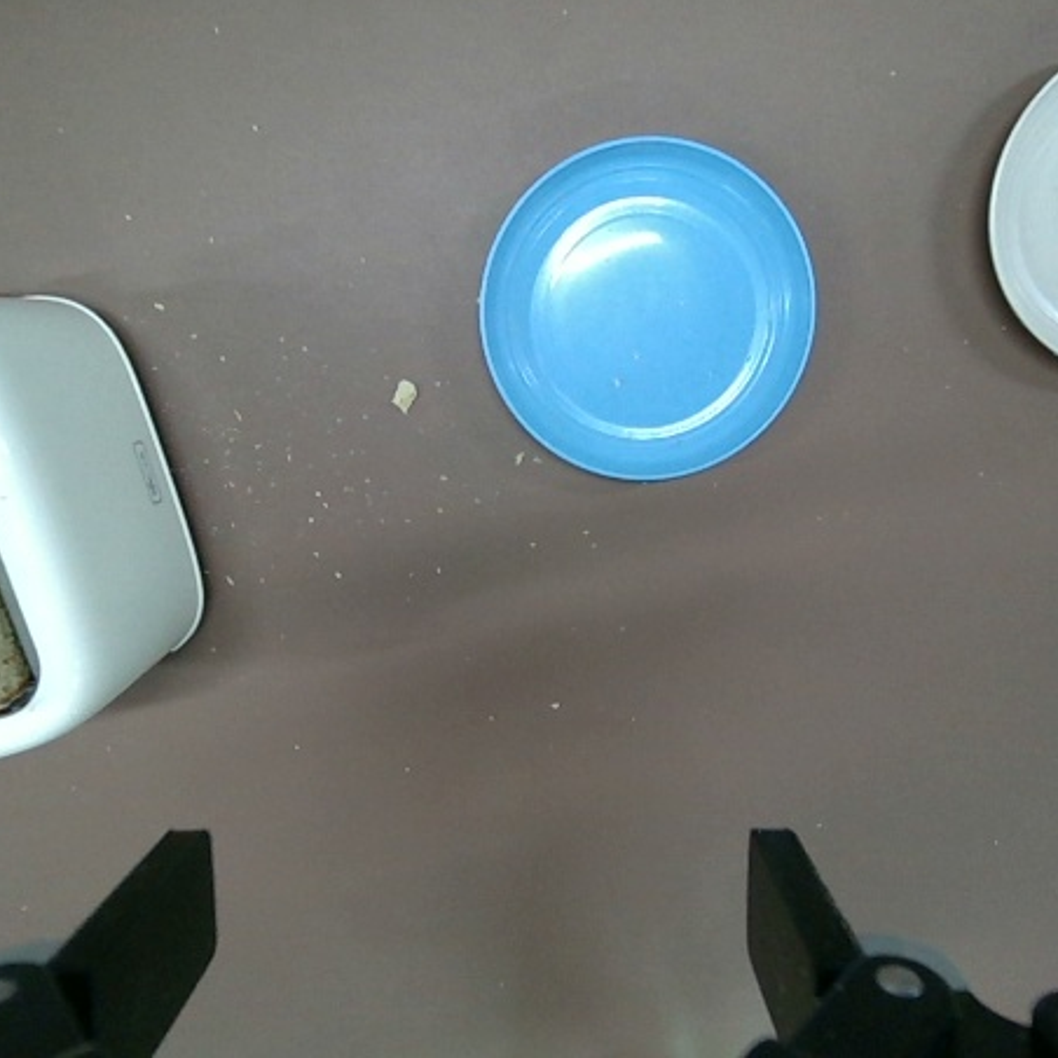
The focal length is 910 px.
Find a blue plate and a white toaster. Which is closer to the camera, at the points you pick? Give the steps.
Blue plate: at (651, 279), depth: about 54.5 cm
White toaster: at (15, 389), depth: about 42.4 cm
Depths: 42.4 < 54.5
Closer: white toaster
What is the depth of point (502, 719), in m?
0.607
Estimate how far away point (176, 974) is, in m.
0.136
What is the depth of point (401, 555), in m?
0.584
